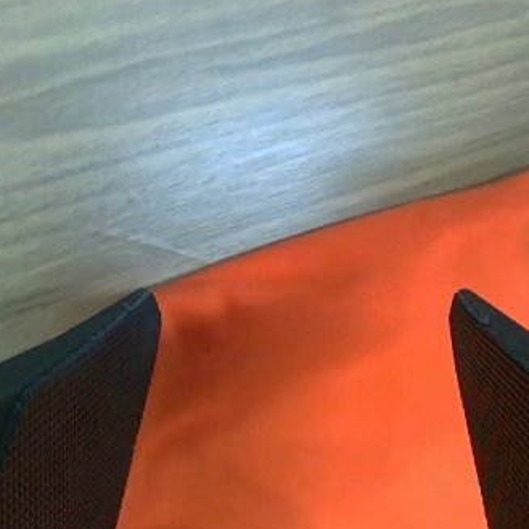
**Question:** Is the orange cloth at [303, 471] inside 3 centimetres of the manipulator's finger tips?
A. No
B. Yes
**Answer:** A

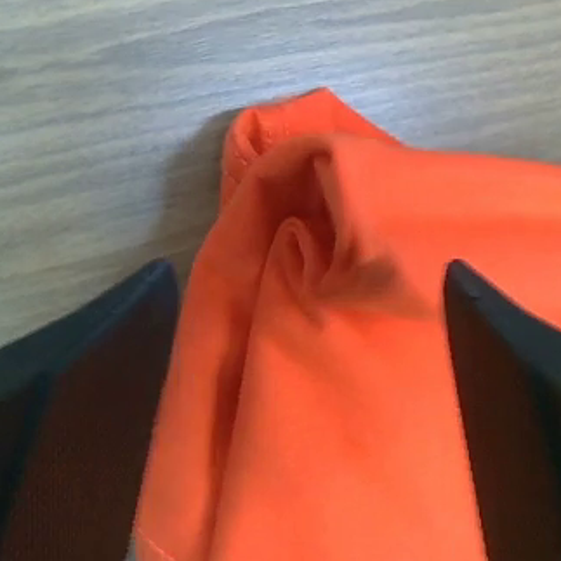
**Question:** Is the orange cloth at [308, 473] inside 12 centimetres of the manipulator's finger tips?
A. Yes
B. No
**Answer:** A

